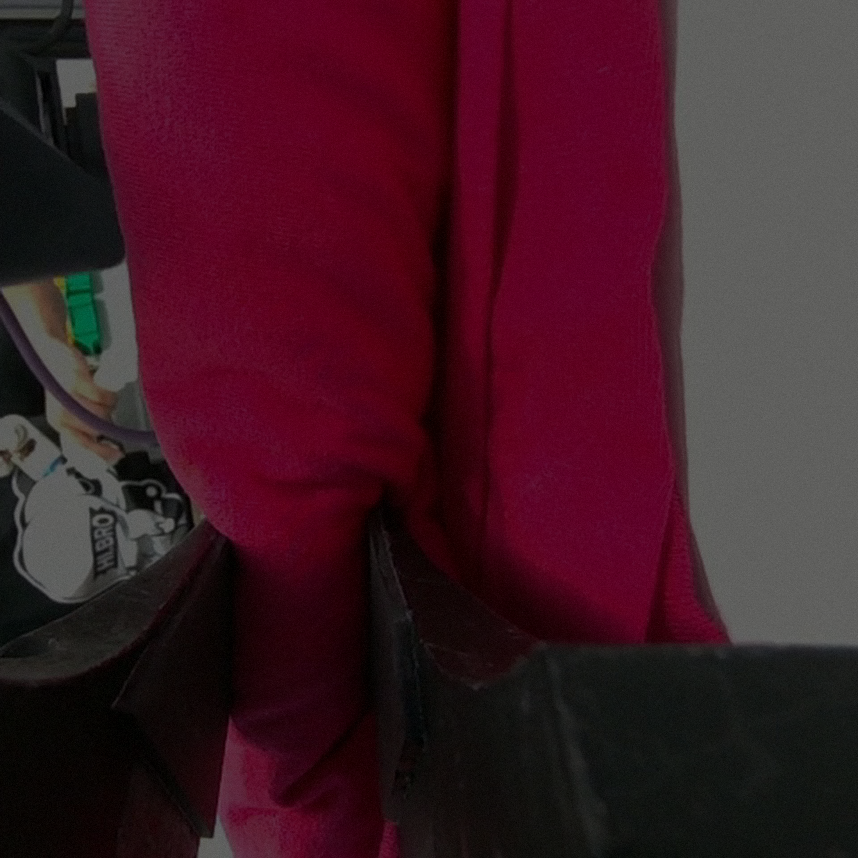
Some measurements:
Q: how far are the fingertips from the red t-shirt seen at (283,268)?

The red t-shirt seen at (283,268) sits 6.2 centimetres from the gripper's fingertips.

